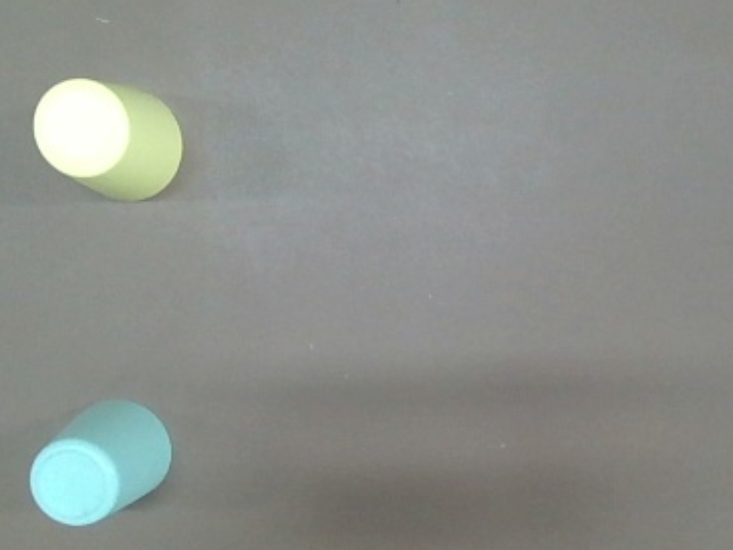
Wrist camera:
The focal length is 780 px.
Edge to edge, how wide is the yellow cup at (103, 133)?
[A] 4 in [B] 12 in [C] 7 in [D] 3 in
D
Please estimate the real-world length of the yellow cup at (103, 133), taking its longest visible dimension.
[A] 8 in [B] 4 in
B
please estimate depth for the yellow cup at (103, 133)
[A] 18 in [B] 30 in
A
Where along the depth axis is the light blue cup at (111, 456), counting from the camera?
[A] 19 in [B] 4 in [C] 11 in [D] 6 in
A
